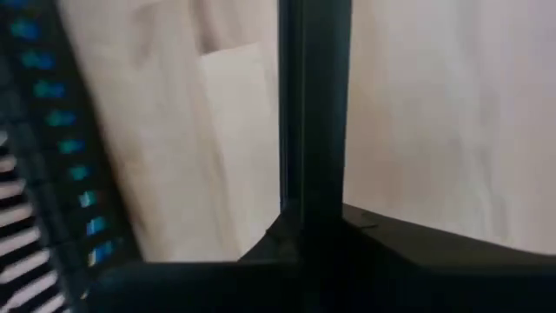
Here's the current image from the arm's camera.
What's the camera's distance to the long black bar seen at (314,113), in cm?
=> 6.8
What's the camera's distance to point (367,219), in cm?
=> 7.1
What's the camera's distance to point (373,42), in cm?
=> 13.2
What's the camera's distance to point (373,88), in cm?
=> 13.5
What's the camera's distance to point (129,146), in cm?
=> 16.2
